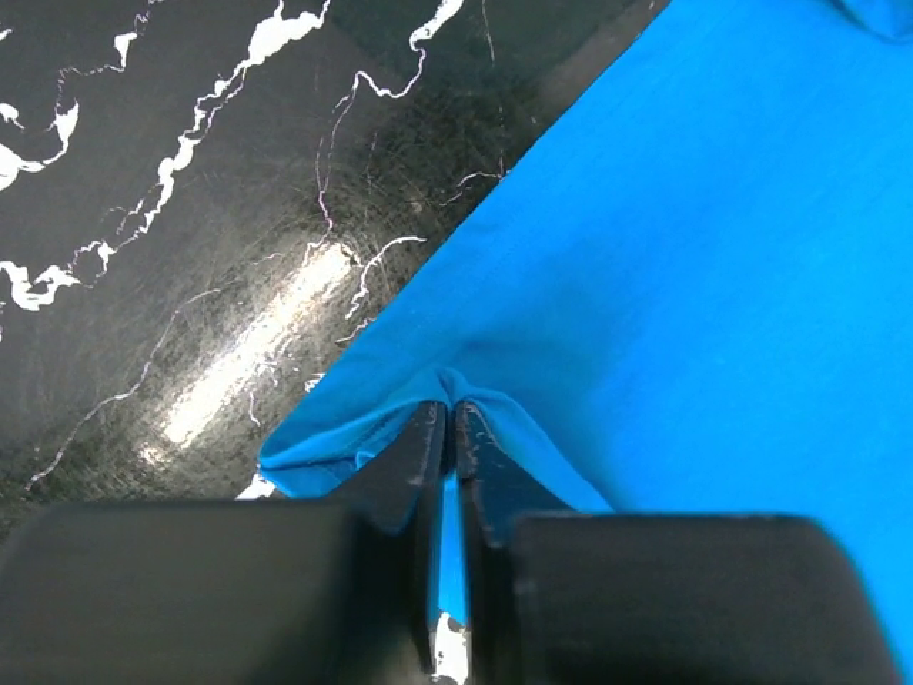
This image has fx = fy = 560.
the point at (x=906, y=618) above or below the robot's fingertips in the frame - Below.
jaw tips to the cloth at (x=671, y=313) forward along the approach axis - 6.1 cm.
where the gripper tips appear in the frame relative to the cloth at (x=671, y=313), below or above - Below.
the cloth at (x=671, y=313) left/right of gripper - Right.
